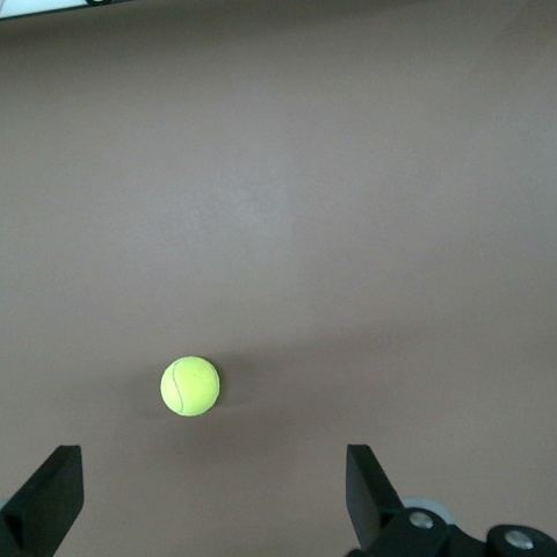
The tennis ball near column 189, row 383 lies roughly 331 mm from the fingertips.
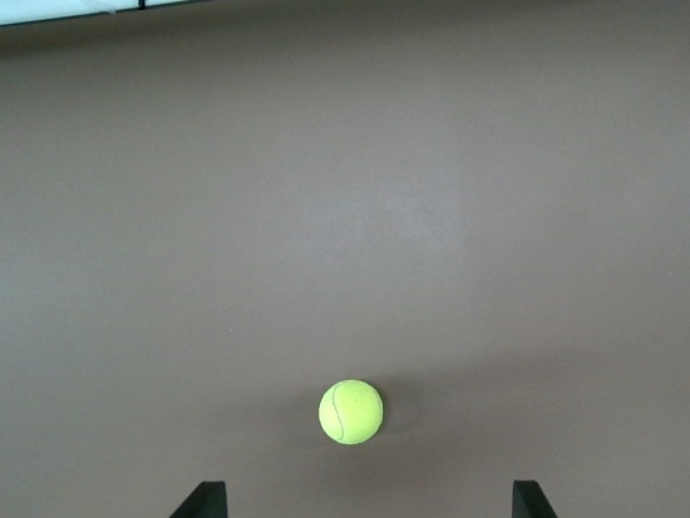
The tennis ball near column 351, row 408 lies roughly 326 mm from the fingertips.
